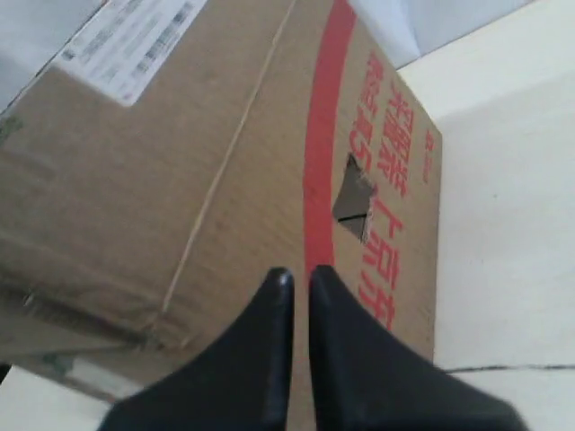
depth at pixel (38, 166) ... 12.4 cm
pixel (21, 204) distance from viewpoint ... 11.8 cm
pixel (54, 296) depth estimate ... 11.9 cm
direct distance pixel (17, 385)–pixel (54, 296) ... 65.6 cm
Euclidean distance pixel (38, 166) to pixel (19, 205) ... 1.2 cm
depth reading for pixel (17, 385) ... 63.8 cm
